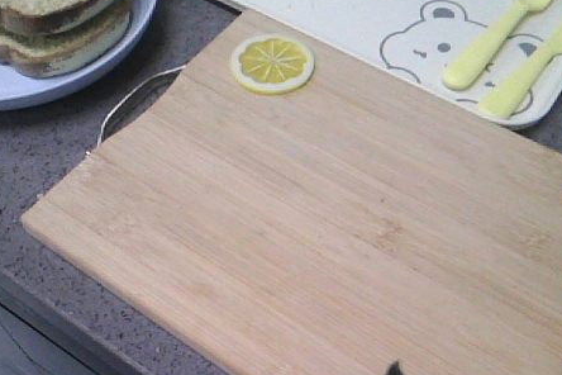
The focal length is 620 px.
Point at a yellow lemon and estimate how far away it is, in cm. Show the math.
Position in the image: (270, 63)
Endpoints: (231, 64), (313, 64)
Size in the image = 313 − 231 = 82 px
Actual size ≈ 5.7 cm
Distance = focal length × actual size ÷ size in the image = 620 × 5.7 ÷ 82 = 43.1 cm
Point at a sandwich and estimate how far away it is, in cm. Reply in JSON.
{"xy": [46, 28], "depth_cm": 42.6}
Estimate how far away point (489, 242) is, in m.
0.366
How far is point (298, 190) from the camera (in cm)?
38.7
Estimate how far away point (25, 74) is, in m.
0.452
